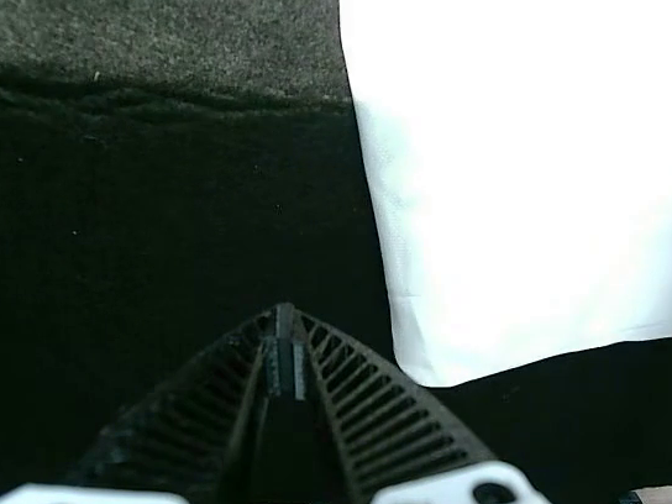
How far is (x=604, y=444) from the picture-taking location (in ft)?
0.890

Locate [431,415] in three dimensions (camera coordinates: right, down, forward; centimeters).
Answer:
(1.6, 2.8, 9.7)

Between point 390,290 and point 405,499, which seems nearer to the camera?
point 405,499

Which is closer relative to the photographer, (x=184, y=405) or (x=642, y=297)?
(x=184, y=405)

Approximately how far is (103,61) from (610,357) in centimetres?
23.7

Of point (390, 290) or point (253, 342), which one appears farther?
point (390, 290)

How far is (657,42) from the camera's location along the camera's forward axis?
194 millimetres

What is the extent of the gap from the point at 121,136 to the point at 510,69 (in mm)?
140

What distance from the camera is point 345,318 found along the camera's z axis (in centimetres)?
23.8

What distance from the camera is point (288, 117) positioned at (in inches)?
7.95

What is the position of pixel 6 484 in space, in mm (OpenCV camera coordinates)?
(-156, 111, 269)

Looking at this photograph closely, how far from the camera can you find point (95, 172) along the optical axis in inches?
8.20

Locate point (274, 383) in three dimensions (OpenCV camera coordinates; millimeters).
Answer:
(-13, 28, 122)

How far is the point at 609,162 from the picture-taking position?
0.210 metres

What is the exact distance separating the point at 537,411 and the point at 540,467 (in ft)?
0.111

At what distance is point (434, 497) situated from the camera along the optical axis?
7.8 cm

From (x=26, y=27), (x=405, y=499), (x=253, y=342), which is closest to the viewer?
(x=405, y=499)

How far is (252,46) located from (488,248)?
0.116m

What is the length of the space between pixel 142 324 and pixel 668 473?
26.3 centimetres

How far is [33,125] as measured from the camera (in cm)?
20.1

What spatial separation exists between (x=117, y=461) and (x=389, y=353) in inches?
6.61

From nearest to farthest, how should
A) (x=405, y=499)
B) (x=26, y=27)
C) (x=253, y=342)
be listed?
(x=405, y=499), (x=253, y=342), (x=26, y=27)

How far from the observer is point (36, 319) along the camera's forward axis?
232 millimetres
